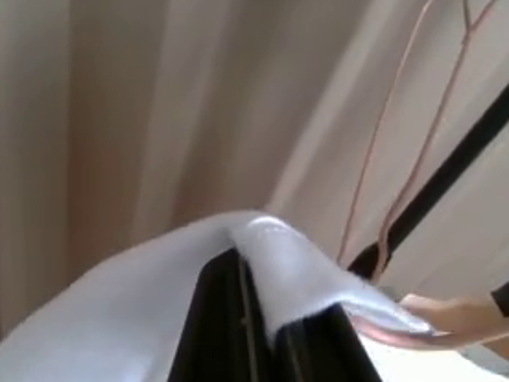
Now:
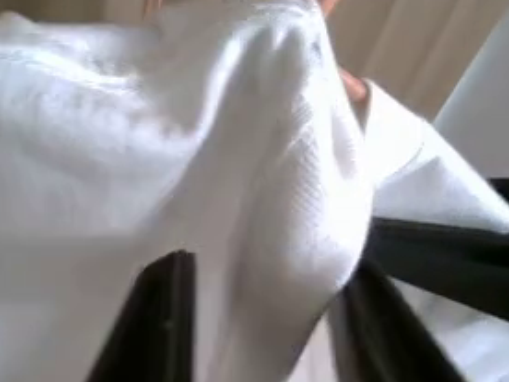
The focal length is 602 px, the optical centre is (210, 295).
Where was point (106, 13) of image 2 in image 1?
[349, 27]
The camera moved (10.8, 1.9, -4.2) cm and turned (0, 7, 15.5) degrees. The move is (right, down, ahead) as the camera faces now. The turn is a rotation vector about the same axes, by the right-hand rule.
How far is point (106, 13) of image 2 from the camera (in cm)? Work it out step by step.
Same point in image 1: (349, 27)
Lens distortion: small
With the camera's turn undone = (349, 27) rotated by (0, -7, -15.5) degrees = (199, 13)
Parallax in x = 199 - 106 = 93 px
Pixels from centre = 199 - 210 = -11 px
Depth = (focal length * move right - pixels from centre * move ahead) / parallax = (602 * 10.8 - (-11) * (-4.2)) / 93 = (6501.6 - 46.2) / 93 = 6455.4 / 93 = 69.4 cm
